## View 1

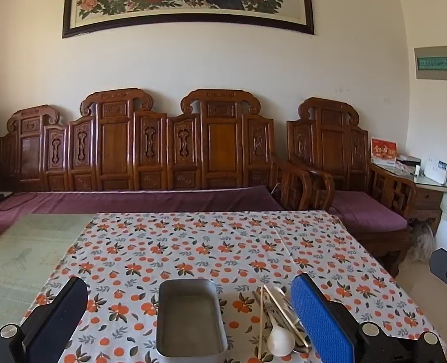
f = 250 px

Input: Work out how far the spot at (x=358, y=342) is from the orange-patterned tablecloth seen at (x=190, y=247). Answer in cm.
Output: 71.5
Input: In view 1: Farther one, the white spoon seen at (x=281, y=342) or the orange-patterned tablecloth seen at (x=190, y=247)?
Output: orange-patterned tablecloth
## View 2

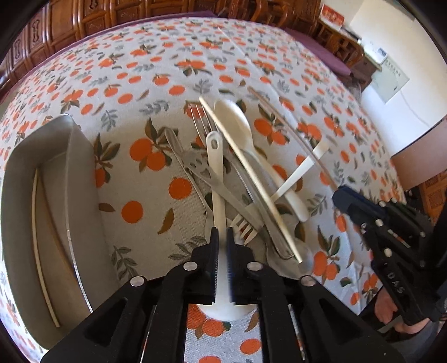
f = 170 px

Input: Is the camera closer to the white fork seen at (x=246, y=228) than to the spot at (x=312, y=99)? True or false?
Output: True.
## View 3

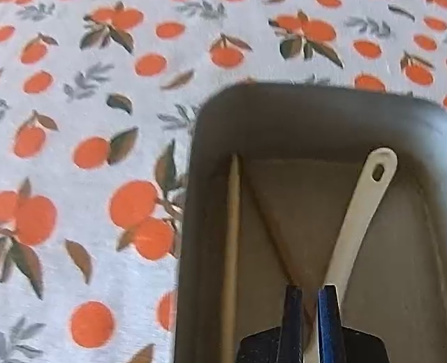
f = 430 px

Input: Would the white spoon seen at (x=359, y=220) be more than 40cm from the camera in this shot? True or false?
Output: False.
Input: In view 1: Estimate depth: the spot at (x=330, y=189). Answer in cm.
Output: 113.0
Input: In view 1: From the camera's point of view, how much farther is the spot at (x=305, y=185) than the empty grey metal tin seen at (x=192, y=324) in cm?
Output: 66.9
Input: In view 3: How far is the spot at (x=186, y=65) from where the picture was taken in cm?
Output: 26.6
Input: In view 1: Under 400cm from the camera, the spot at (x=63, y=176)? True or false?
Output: True.
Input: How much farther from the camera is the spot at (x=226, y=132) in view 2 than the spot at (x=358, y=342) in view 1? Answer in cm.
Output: 9.6
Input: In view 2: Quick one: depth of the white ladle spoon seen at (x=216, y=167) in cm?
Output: 15.9
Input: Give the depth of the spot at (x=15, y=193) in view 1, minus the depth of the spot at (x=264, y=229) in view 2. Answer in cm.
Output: 125.9
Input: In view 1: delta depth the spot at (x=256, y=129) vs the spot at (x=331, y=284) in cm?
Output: 105.2
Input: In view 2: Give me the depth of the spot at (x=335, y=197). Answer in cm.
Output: 12.8
